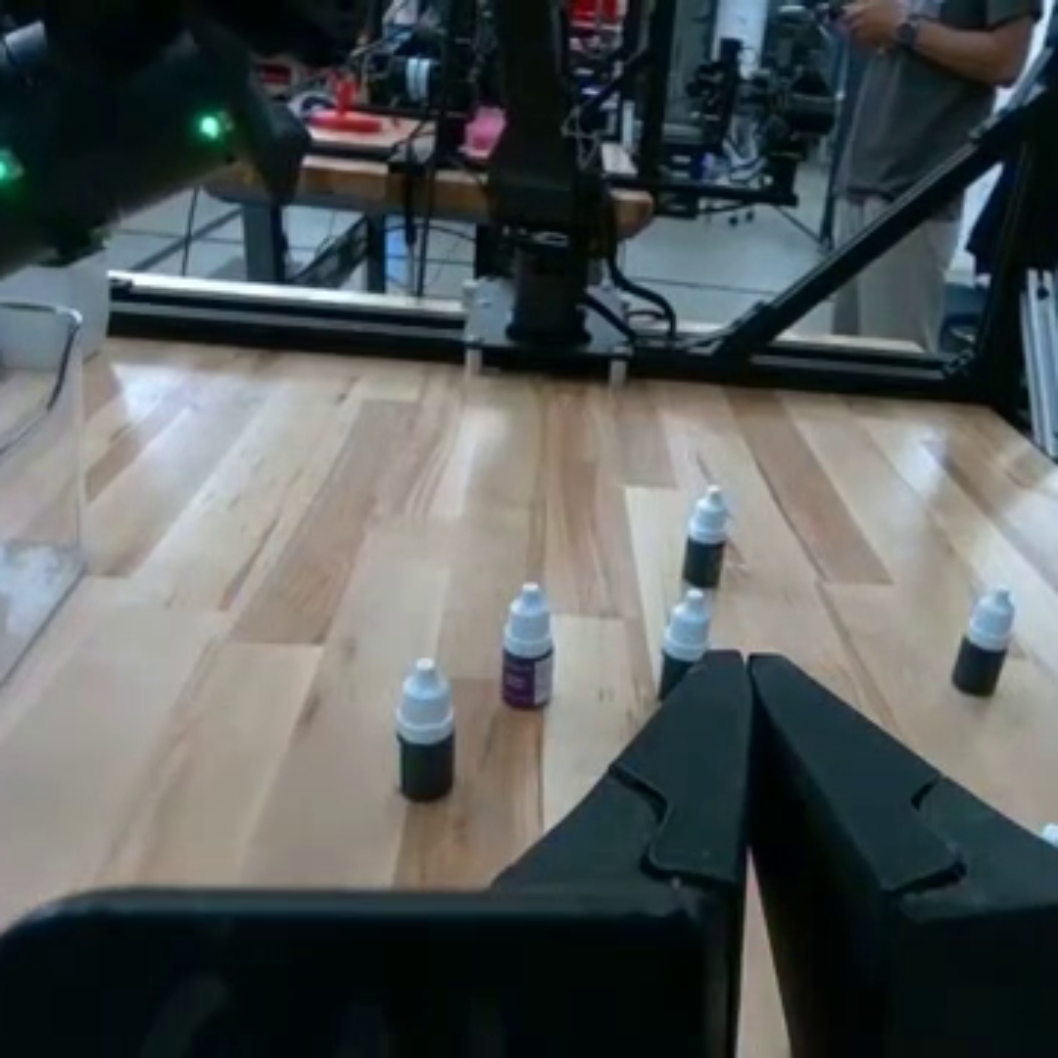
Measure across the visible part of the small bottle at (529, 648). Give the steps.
True span ≈ 4.8 cm
Endpoints: (529, 583), (529, 706)
Apparent span = 706 - 583 = 123 px
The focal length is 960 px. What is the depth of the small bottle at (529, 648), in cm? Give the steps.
Distance from the camera = focal length × true span / apparent span = 960 × 4.8 / 123 = 37.5 cm
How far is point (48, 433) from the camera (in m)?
0.35
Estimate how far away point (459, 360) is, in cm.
72.1
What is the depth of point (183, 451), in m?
0.53
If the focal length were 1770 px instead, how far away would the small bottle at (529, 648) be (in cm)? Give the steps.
Distance from the camera = focal length × true span / apparent span = 1770 × 4.8 / 123 = 69.1 cm
